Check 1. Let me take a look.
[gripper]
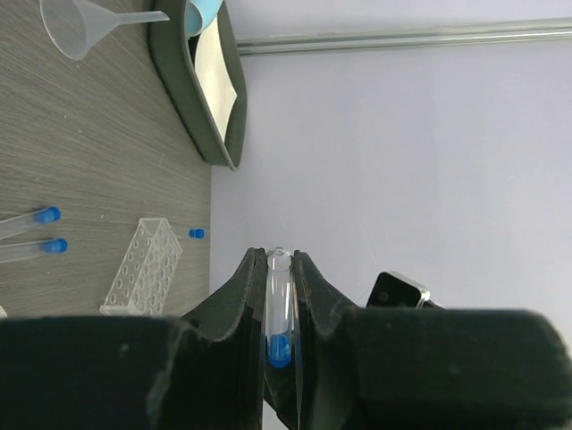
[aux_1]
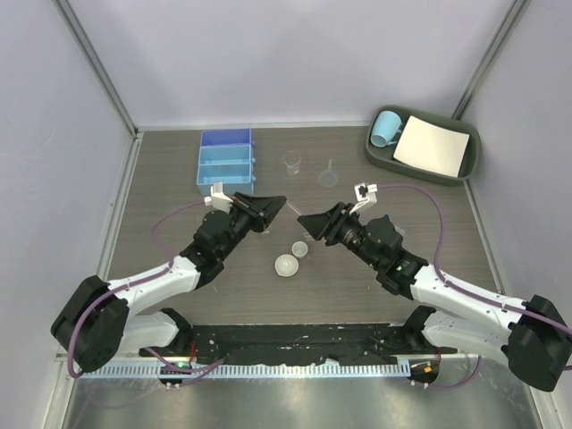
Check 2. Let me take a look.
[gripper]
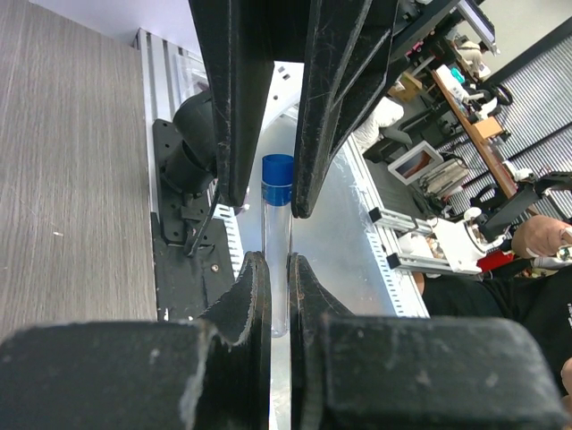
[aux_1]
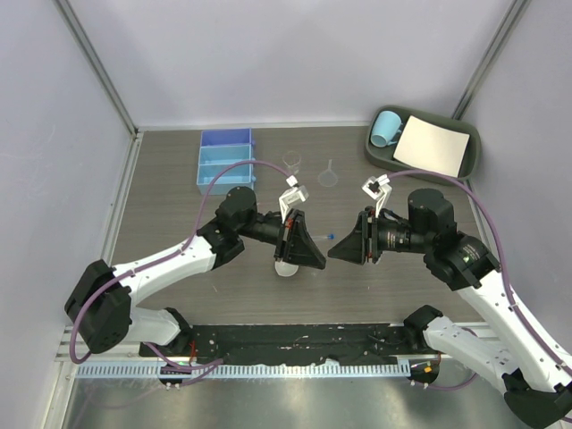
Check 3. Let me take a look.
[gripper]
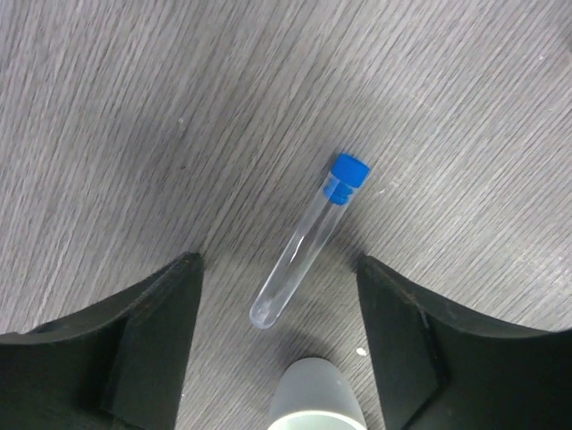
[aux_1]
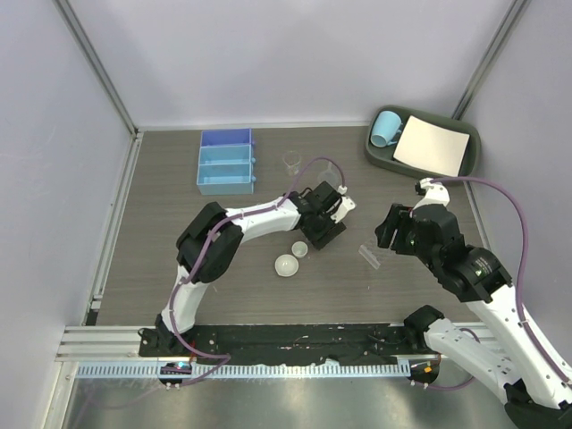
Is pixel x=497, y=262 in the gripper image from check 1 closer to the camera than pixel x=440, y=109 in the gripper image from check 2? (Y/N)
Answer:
Y.
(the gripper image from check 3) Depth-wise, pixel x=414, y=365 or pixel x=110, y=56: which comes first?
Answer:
pixel x=414, y=365
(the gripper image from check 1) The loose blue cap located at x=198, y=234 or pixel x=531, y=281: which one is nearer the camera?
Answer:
loose blue cap located at x=198, y=234
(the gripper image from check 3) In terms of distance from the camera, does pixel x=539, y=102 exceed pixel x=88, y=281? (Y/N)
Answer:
N.
